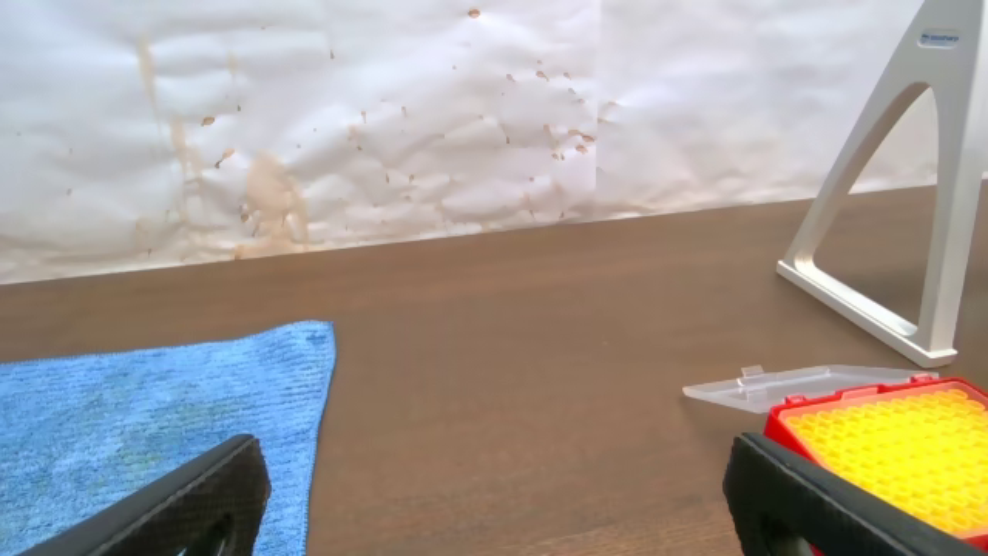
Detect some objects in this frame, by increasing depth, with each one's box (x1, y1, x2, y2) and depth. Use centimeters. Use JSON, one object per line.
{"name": "red plastic box", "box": [764, 375, 988, 551], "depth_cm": 26.9}
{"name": "white plastic stand", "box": [778, 0, 988, 368], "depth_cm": 33.0}
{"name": "blue towel", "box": [0, 321, 335, 556], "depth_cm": 34.1}

